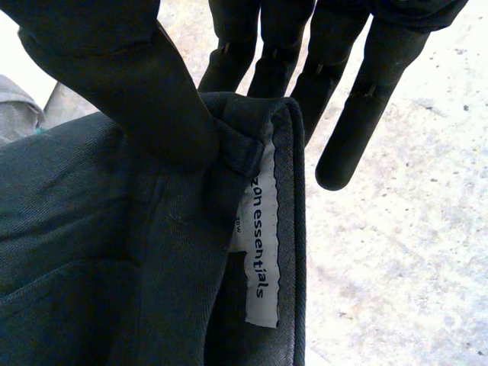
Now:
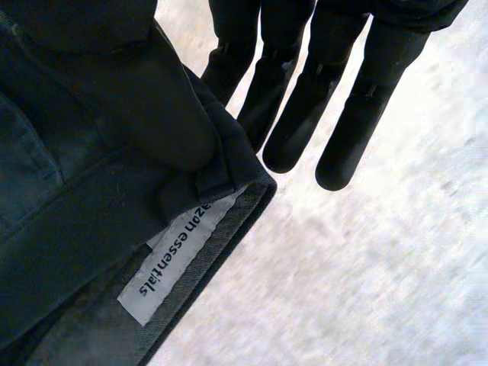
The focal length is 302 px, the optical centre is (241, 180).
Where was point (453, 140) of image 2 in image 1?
out of view
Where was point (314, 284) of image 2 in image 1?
[431, 172]
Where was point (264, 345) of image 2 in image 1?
[381, 246]
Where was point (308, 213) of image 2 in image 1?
[411, 94]
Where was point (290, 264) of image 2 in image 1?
[397, 155]
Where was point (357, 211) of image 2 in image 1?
[477, 78]
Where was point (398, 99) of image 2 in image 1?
out of view
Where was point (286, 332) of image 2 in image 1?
[404, 228]
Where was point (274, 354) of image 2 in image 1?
[394, 253]
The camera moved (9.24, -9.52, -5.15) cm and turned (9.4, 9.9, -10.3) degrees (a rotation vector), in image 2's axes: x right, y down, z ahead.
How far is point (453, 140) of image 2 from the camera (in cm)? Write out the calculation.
Match in image 1: out of view, so can't triangulate
Depth by eye: about 73.0 cm
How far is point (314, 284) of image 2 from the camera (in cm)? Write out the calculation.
Match in image 1: (431, 172)
Lens distortion: small
Without the rotation = (431, 172) rotated by (-9.4, -9.9, 10.3) degrees = (362, 248)
Parallax in x = 362 - 314 = 48 px
Pixels from centre = 362 - 241 = 121 px
Depth = (focal length * move right - pixels from centre * move ahead) / parallax = (302 * 9.24 - 121 * (-5.15)) / 48 = (2790.48 - (-623.15)) / 48 = 3413.63 / 48 = 71.1 cm
